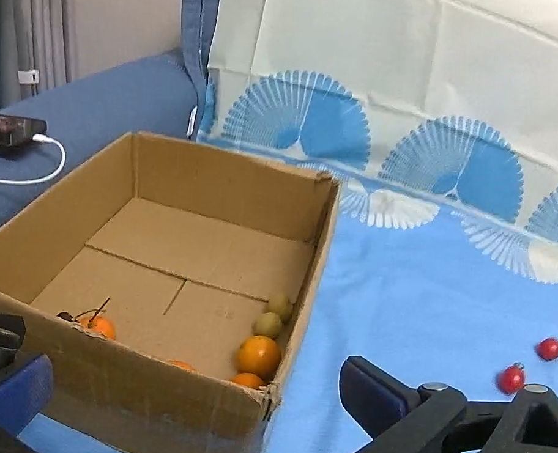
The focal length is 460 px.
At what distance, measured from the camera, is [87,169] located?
1.623ft

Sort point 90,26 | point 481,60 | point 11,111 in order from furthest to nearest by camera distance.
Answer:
point 90,26, point 481,60, point 11,111

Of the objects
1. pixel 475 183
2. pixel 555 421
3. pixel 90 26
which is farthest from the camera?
pixel 90 26

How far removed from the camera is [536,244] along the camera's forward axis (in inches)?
29.33

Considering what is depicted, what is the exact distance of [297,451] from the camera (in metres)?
0.375

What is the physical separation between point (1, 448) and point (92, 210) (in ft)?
1.655

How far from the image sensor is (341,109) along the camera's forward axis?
79.4 cm

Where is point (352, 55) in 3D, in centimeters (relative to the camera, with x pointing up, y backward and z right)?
(29.8, -76.2, 13.7)

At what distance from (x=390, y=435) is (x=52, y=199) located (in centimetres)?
45.0

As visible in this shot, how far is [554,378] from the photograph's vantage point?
488 millimetres

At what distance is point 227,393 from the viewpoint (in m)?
0.278

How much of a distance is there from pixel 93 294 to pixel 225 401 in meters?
0.250

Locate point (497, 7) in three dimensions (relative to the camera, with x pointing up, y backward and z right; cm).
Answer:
(38.1, -67.3, 39.9)

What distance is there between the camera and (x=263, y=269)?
1.796 ft

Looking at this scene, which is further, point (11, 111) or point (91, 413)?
point (11, 111)

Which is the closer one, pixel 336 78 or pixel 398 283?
pixel 398 283

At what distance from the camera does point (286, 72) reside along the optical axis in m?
0.797

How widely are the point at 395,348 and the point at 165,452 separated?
28.9 centimetres

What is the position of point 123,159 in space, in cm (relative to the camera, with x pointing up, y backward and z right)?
(9.1, -57.5, -20.3)

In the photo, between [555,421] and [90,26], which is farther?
[90,26]

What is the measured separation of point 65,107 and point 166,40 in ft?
1.796

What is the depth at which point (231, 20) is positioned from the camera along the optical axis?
792mm

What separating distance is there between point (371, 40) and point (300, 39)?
0.126m
